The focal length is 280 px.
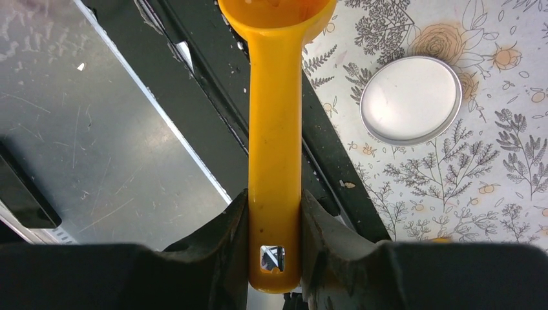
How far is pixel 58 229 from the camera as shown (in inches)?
19.37

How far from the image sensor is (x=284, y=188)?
11.2 cm

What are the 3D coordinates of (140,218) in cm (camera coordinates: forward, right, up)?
(42.7, -20.9, -9.3)

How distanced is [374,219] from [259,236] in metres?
0.274

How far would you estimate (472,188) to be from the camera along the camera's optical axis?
293 mm

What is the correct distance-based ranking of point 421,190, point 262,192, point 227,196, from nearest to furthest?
1. point 262,192
2. point 421,190
3. point 227,196

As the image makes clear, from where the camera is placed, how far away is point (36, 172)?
0.424m

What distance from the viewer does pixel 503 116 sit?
250mm

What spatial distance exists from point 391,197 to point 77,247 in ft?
1.072

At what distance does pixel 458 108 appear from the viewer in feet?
0.798

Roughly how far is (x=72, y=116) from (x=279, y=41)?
35.1cm

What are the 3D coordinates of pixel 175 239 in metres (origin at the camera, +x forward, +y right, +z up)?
(0.435, -0.158, -0.127)

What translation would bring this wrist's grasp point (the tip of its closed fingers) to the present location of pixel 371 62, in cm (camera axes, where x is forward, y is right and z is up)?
(10.1, 8.6, 10.4)

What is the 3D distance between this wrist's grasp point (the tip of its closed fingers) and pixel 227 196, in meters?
0.227

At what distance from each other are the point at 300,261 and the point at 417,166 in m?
0.230

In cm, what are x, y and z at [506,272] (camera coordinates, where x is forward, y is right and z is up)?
(3.1, 2.6, -1.3)

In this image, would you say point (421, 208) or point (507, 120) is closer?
point (507, 120)

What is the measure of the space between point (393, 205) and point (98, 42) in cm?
37.0

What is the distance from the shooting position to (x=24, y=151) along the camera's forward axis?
0.406 meters

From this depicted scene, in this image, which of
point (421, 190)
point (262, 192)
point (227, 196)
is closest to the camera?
point (262, 192)

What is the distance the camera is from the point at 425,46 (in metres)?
0.235

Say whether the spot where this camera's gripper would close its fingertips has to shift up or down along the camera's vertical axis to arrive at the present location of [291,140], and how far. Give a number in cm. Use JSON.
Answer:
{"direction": "up", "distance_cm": 2.5}

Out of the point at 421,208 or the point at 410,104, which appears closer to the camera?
the point at 410,104

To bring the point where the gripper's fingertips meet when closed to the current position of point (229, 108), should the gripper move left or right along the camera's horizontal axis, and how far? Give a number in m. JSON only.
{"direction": "left", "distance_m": 0.051}

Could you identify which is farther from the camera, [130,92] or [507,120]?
[130,92]

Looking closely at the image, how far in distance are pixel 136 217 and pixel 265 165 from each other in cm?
39.0

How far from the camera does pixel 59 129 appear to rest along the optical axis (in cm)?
36.8
